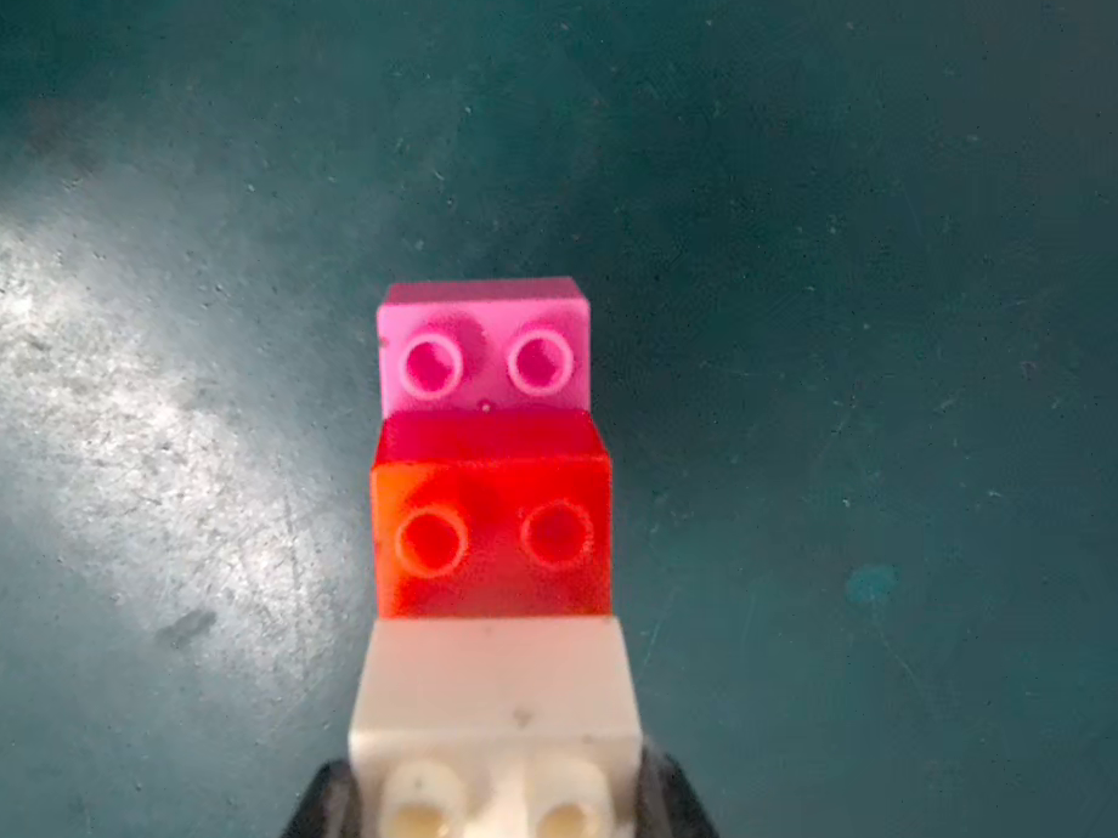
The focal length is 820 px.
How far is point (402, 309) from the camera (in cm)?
11.9
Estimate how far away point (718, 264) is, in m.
0.22
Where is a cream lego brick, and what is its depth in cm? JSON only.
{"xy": [493, 717], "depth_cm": 8.8}
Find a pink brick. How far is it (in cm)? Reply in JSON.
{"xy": [476, 343], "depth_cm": 11.9}
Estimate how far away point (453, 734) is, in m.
0.09
